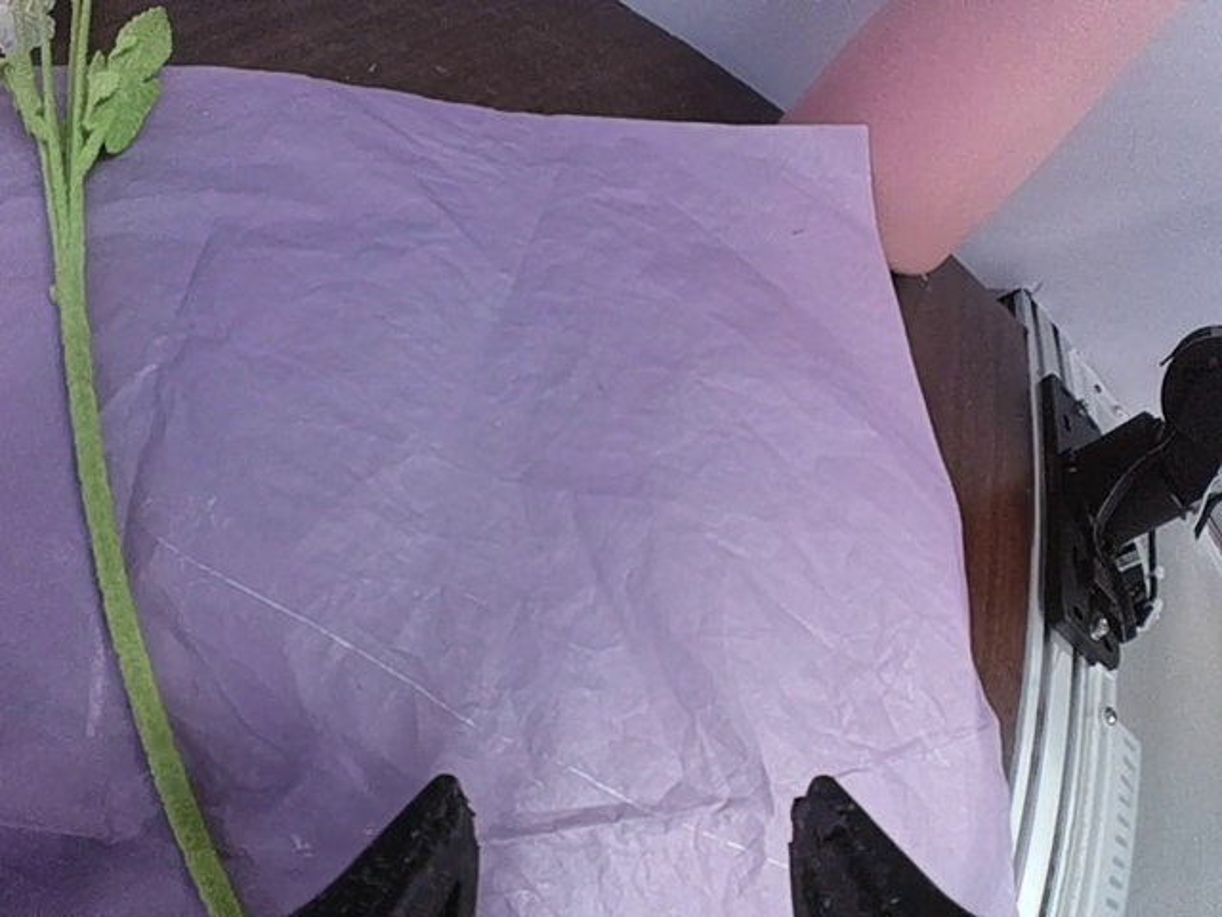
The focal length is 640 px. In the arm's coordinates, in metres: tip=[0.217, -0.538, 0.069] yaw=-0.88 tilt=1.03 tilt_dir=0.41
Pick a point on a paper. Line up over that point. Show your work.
Paper: at (531, 486)
Spot straight below the gripper: (539, 812)
Gap right in the picture ≈ -0.008 m
Gap up in the picture ≈ 0.083 m
Picture right, in the arm's axes = (cos(yaw), sin(yaw)) = (cos(-0.88), sin(-0.88)) = (0.637, -0.771)
Picture up, in the arm's axes = (-sin(yaw), cos(yaw)) = (0.771, 0.637)
Move = gap right × picture right + gap up × picture up = -0.008 × (0.637, -0.771) + 0.083 × (0.771, 0.637) = (0.059, 0.059) m
Target = tip + move = (0.217, -0.538) + (0.059, 0.059) = (0.276, -0.479) m
Distance to move = √(0.059² + 0.059²) = 0.083 m
Lined up already (within 0.02 m)? 0.083 ≥ 0.02, so no
